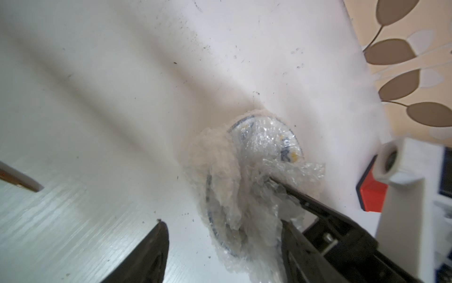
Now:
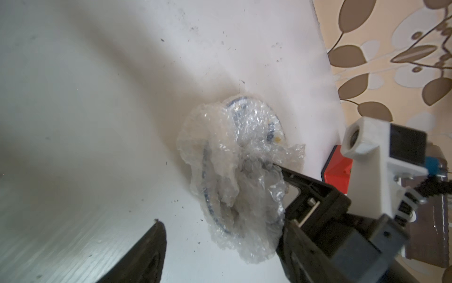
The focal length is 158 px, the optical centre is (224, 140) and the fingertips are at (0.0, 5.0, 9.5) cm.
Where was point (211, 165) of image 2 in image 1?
[212, 190]
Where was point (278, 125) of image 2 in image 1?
[293, 140]
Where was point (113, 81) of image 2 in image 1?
[130, 104]
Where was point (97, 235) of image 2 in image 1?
[115, 242]
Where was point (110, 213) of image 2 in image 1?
[125, 223]
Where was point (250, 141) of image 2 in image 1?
[262, 160]
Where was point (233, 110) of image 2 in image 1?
[239, 131]
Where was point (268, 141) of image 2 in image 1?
[283, 158]
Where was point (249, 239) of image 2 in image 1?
[258, 267]
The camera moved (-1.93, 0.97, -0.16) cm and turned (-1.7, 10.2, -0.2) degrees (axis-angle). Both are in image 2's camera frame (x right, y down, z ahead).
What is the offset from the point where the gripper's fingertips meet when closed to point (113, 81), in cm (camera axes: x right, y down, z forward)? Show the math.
Same point in image 1: (130, 104)
Lens distortion: small
With the camera's turn undone = (130, 104) rotated by (1.7, -10.2, 0.2) degrees = (86, 93)
Parallax in x = 86 − 113 = -27 px
Pixels from centre = 86 − 224 = -138 px
Depth = (focal length × move right − pixels from centre × move ahead) ÷ parallax = (158 × (-1.93) − (-138) × (-0.16)) ÷ (-27) = (-304.94 − 22.08) ÷ (-27) = -327.02 ÷ (-27) = 12.1 cm
Right of the camera ≈ -8.5 cm
Down from the camera ≈ -4.3 cm
Offset = (right, down, depth) − fingertips = (-8.5, -4.3, 12.1) − (0.0, 5.0, 9.5) = (-8.5, -9.3, 2.6) cm
If I closed now, would that point be between the fingertips? no
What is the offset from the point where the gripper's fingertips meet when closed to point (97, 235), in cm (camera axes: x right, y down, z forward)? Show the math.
Same point in image 1: (115, 242)
Lens distortion: small
With the camera's turn undone = (115, 242) rotated by (1.7, -10.2, 0.2) degrees = (70, 250)
Parallax in x = 70 − 97 = -27 px
Pixels from centre = 70 − 224 = -154 px
Depth = (focal length × move right − pixels from centre × move ahead) ÷ parallax = (158 × (-1.93) − (-154) × (-0.16)) ÷ (-27) = (-304.94 − 24.64) ÷ (-27) = -329.58 ÷ (-27) = 12.2 cm
Right of the camera ≈ -9.8 cm
Down from the camera ≈ 6.8 cm
Offset = (right, down, depth) − fingertips = (-9.8, 6.8, 12.2) − (0.0, 5.0, 9.5) = (-9.8, 1.8, 2.7) cm
If I closed now, would that point be between the fingertips? no
